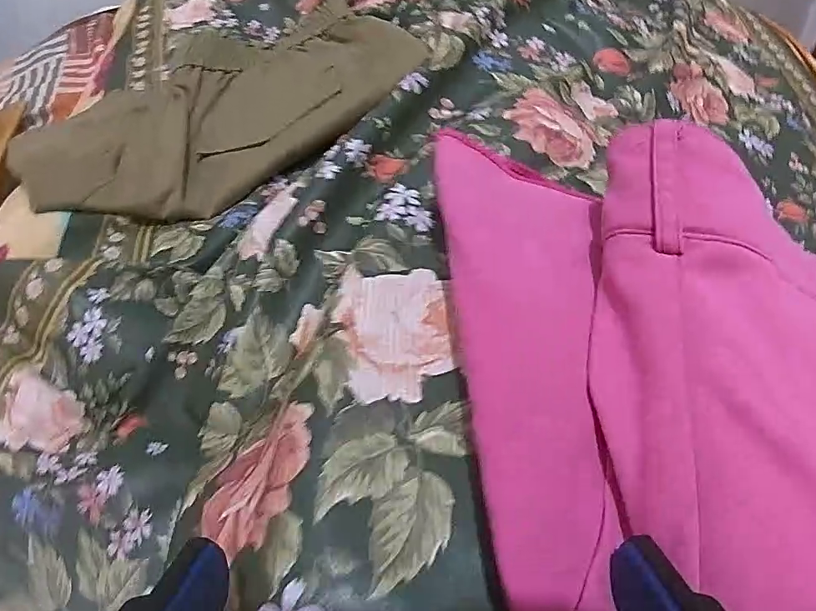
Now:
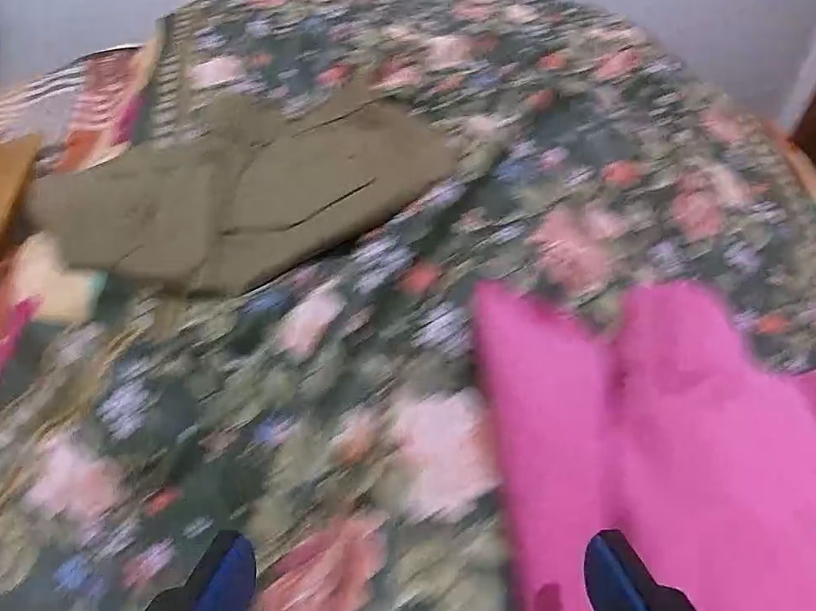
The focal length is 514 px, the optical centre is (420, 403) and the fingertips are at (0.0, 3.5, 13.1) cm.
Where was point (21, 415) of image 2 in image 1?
out of view
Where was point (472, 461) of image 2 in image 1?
[429, 340]
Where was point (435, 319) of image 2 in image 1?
[394, 198]
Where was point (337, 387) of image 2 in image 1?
[290, 286]
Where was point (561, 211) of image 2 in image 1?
[541, 89]
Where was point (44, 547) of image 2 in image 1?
[2, 477]
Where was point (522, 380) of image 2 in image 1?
[487, 236]
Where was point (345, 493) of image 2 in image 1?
[287, 391]
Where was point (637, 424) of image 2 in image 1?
[633, 289]
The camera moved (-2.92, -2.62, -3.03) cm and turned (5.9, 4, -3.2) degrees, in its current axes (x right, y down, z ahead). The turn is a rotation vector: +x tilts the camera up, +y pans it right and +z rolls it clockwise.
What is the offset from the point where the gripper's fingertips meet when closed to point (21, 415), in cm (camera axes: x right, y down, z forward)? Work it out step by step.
In image 1: out of view, so can't triangulate
Depth by eye ≈ 22.7 cm
Right of the camera ≈ -22.7 cm
Down from the camera ≈ 0.7 cm
From the fingertips = (right, down, depth) - fingertips = (-22.7, 0.7, 22.7) - (0.0, 3.5, 13.1) = (-22.7, -2.8, 9.6) cm
Is that point where the fingertips would close? no
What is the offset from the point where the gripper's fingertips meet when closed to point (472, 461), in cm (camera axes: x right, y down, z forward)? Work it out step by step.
In image 1: (429, 340)
Lens distortion: small
Corrected for the turn = (429, 340) rotated by (-5.9, -4, 3.2) degrees = (395, 393)
Disparity in x = 395 - 472 = -77 px
Pixels from centre = 395 - 420 = -25 px
Depth = (focal length × move right - pixels from centre × move ahead) / disparity = (514 × (-2.92) - (-25) × (-3.03)) / (-77) = (-1500.88 - 75.75) / (-77) = -1576.63 / (-77) = 20.5 cm
Right of the camera = (x - centre x) × depth / focal length = (472 - 420) × 20.5 / 514 = 2.1 cm
Down from the camera = (y - centre y) × depth / focal length = (461 - 403) × 20.5 / 514 = 2.3 cm
From the fingertips = (right, down, depth) - fingertips = (2.1, 2.3, 20.5) - (0.0, 3.5, 13.1) = (2.1, -1.2, 7.4) cm
Is that point where the fingertips would close? no
